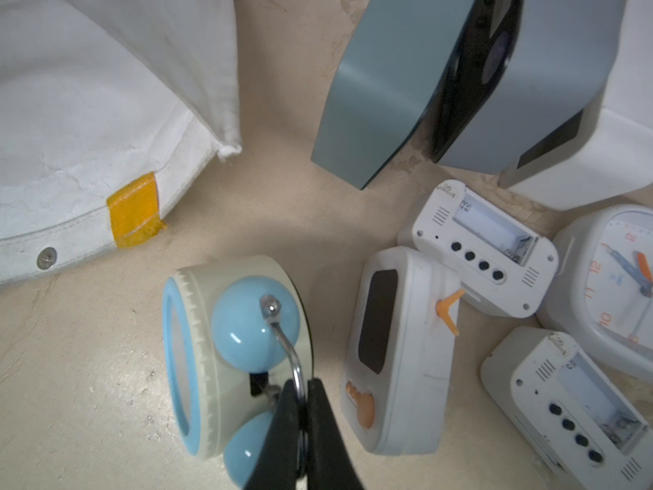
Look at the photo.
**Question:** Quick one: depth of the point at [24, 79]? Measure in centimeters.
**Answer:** The point at [24, 79] sits about 18.6 cm away.

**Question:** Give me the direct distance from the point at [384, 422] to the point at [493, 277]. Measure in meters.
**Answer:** Somewhere around 0.110 m.

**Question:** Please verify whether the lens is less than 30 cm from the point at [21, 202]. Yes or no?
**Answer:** Yes.

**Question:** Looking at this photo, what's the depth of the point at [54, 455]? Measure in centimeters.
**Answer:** It's 16.7 cm away.

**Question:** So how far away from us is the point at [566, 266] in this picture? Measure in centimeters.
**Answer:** Its depth is about 19.1 cm.

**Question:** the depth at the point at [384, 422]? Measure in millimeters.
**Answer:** Around 134 mm.

